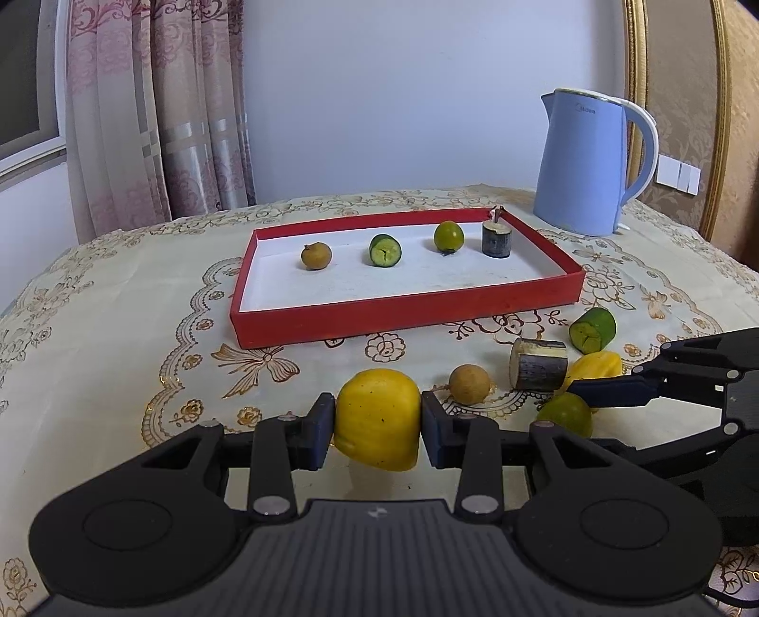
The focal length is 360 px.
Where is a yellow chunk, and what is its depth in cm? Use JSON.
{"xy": [377, 418], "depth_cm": 13.1}
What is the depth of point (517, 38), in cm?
77.0
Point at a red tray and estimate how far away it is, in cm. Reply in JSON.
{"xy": [408, 316], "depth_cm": 27.5}
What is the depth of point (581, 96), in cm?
38.7
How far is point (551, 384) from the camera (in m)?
0.211
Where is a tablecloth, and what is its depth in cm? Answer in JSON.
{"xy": [119, 332], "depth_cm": 28.4}
